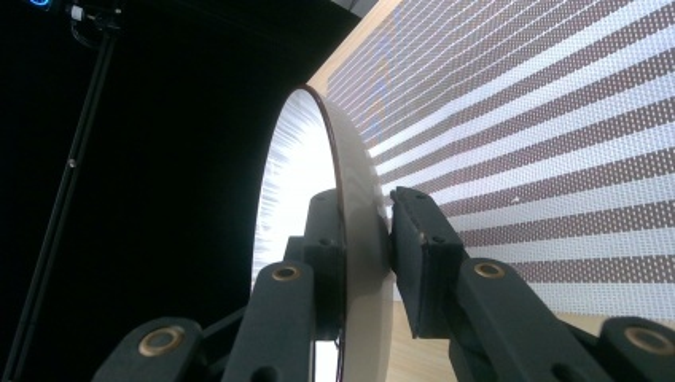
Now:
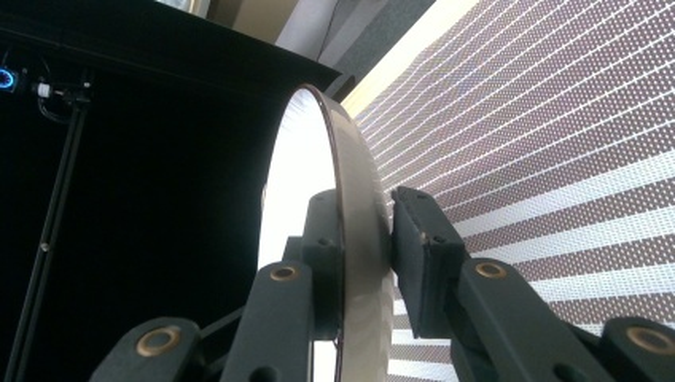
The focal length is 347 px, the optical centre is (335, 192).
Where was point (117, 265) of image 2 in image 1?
[136, 189]
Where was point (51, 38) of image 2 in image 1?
out of view
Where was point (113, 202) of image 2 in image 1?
[136, 131]
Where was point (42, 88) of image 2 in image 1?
[75, 10]
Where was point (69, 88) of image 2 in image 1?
[100, 13]
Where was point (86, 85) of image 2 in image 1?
[117, 11]
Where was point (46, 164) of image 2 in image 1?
[76, 86]
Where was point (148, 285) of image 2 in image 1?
[164, 213]
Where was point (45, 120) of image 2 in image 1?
[76, 43]
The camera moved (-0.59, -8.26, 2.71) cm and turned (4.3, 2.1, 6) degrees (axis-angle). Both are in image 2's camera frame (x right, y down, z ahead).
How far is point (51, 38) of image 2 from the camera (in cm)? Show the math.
Match in image 1: out of view, so can't triangulate
Depth by eye ≈ 110.8 cm
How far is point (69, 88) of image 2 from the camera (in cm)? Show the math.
Match in image 1: (100, 13)
Lens distortion: small
Corrected for the turn = (100, 13) rotated by (-4.3, -2.1, -6) degrees = (73, 66)
Shift in y = 66 - 88 = -22 px
Pixels from centre = 66 - 192 = -126 px
Depth = (focal length * move down - pixels from centre * move ahead) / shift = (347 * (-8.26) - (-126) * 2.71) / (-22) = (-2866.22 - (-341.46)) / (-22) = -2524.76 / (-22) = 114.8 cm
